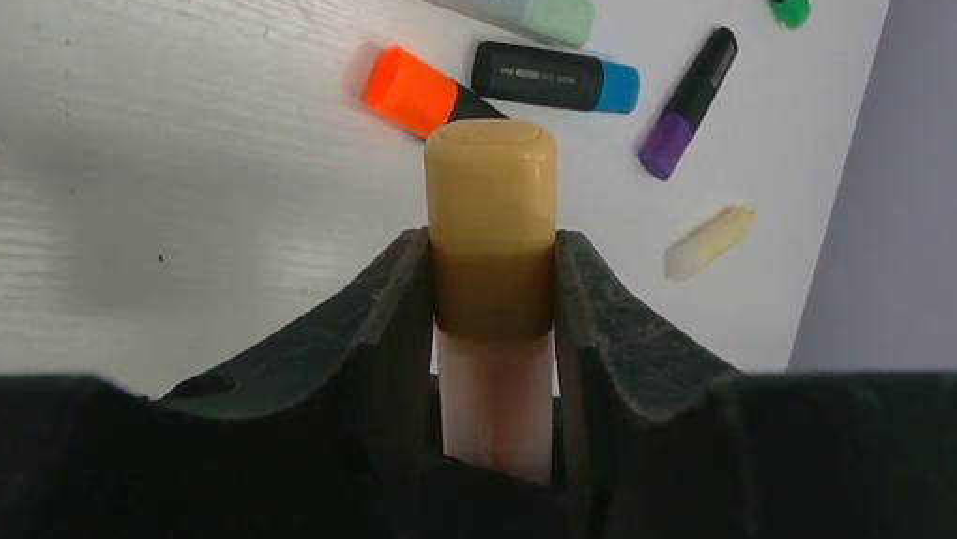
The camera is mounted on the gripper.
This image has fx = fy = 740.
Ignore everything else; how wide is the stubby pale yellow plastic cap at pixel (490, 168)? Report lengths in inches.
0.9

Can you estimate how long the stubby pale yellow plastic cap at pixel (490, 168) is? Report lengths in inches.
1.6

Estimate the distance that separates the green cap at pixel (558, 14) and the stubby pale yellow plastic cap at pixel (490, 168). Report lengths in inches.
8.4

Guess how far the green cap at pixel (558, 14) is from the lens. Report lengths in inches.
12.8

